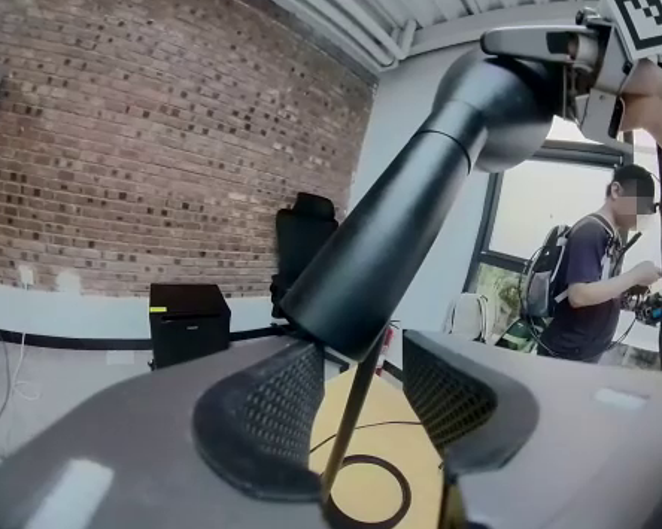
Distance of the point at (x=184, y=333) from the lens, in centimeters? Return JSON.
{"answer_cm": 110.3}
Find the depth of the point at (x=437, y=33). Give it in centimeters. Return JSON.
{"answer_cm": 109.7}
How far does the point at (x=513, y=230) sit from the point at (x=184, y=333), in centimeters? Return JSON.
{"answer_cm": 210.4}
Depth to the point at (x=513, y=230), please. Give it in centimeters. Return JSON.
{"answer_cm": 124.5}
